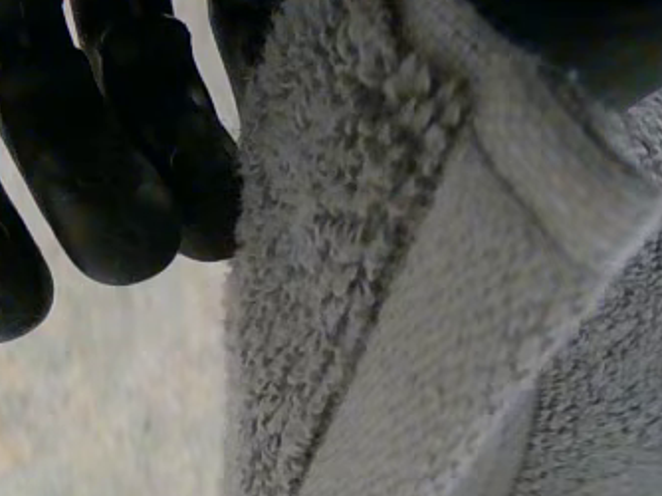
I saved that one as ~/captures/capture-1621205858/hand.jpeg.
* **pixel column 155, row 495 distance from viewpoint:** 58.4 cm
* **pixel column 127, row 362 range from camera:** 59.3 cm
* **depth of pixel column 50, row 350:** 56.9 cm
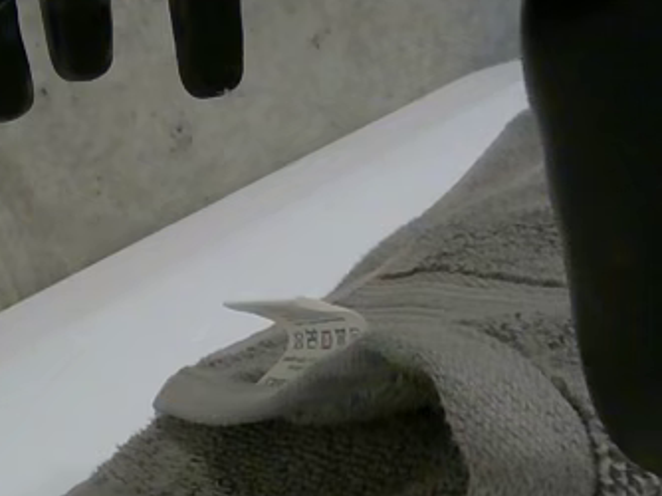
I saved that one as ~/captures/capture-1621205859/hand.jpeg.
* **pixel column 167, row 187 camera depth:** 73.0 cm
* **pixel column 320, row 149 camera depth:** 83.9 cm
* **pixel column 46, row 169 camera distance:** 65.0 cm
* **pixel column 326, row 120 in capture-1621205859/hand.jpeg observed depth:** 86.2 cm
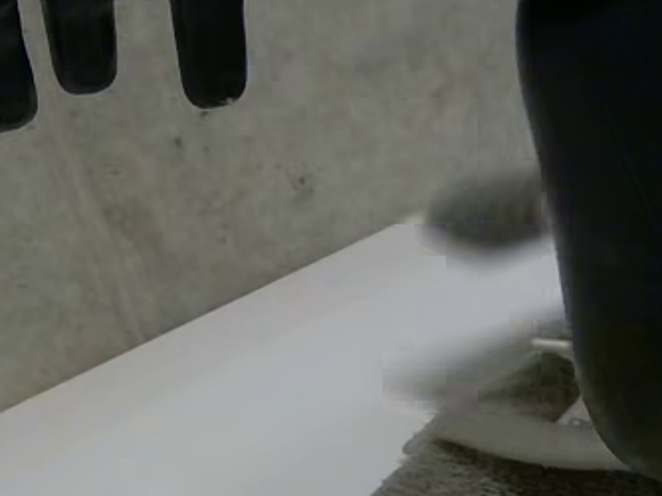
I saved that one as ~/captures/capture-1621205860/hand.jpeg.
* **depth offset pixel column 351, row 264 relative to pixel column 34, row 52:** 10.0 cm
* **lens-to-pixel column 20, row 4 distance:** 61.2 cm
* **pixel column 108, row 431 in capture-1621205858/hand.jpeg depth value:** 57.7 cm
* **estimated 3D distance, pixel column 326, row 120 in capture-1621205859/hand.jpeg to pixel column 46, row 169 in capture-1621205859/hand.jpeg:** 32.4 cm
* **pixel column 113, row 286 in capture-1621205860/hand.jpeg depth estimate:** 65.4 cm
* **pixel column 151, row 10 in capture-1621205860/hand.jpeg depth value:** 68.0 cm
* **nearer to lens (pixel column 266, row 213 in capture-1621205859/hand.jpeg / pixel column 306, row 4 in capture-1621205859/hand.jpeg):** pixel column 266, row 213 in capture-1621205859/hand.jpeg
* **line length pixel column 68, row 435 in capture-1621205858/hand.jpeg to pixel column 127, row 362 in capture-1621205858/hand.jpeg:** 7.3 cm
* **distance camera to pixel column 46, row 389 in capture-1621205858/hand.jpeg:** 56.2 cm
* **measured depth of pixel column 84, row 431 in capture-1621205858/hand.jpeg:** 56.9 cm
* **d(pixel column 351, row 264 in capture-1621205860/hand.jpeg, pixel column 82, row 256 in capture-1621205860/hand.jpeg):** 24.1 cm
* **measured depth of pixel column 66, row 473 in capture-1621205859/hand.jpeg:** 33.3 cm
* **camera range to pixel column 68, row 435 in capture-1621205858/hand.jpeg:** 56.4 cm
